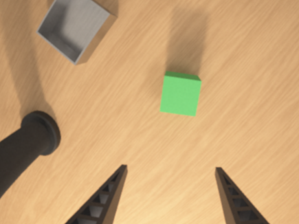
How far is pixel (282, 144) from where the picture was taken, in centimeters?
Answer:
Approx. 36.2cm.
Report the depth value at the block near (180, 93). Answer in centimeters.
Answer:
Approx. 30.2cm.
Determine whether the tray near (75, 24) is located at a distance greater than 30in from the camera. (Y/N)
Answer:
N.
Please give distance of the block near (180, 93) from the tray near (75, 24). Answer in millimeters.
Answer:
Approx. 208mm.
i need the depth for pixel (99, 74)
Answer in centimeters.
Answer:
Approx. 36.0cm.
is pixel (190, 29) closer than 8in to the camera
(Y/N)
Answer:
N.
